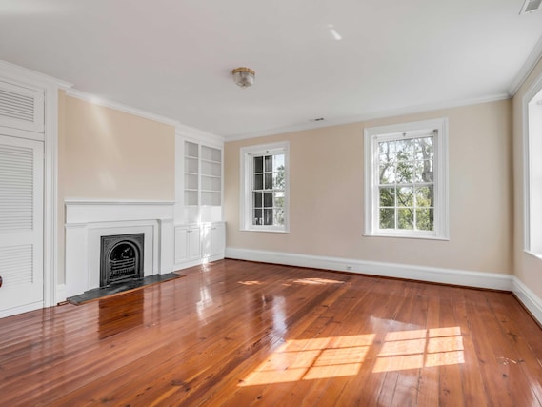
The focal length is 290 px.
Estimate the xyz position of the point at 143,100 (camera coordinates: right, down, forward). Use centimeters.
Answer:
(-176, -143, 407)

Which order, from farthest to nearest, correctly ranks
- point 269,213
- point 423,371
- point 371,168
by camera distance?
1. point 269,213
2. point 371,168
3. point 423,371

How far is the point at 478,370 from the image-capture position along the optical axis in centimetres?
196

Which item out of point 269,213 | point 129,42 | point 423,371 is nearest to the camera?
point 423,371

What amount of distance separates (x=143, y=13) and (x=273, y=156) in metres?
3.74

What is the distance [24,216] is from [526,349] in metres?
4.93

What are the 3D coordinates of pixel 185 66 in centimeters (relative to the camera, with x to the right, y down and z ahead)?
(-89, -143, 303)

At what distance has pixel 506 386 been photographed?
1.78 m

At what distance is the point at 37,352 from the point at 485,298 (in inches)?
180

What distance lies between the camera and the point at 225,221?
20.4ft

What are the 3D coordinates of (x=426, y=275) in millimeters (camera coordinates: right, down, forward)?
(2277, 1059, 4124)

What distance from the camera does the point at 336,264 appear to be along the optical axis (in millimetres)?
4858

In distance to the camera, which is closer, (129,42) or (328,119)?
(129,42)

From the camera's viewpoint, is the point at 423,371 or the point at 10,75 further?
the point at 10,75

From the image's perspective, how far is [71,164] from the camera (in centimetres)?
374

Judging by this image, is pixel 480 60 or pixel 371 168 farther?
pixel 371 168

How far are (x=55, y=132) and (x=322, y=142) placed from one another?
3.77 m

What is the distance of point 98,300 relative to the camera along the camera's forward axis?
3.54m

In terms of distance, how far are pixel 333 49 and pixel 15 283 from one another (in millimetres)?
4023

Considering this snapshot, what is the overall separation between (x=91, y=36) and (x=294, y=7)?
1.77 m

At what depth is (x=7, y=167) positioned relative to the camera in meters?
3.10

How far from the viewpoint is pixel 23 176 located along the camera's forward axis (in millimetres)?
3219

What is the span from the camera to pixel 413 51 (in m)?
2.69
